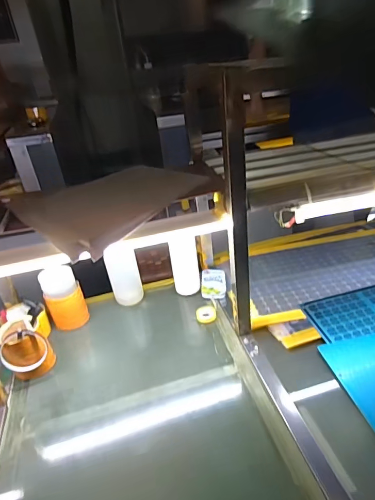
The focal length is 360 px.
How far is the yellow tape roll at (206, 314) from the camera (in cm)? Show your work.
Endpoints: (195, 314), (216, 314)
Actual size ≈ 4.9 cm
Apparent size = 216 - 195 = 21 px
Distance from the camera = focal length × actual size / apparent size = 360 × 4.9 / 21 = 84.0 cm
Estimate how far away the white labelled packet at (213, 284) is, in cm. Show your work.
Endpoints: (212, 269), (212, 300)
Actual size ≈ 8.2 cm
Apparent size = 300 - 269 = 31 px
Distance from the camera = focal length × actual size / apparent size = 360 × 8.2 / 31 = 95.2 cm
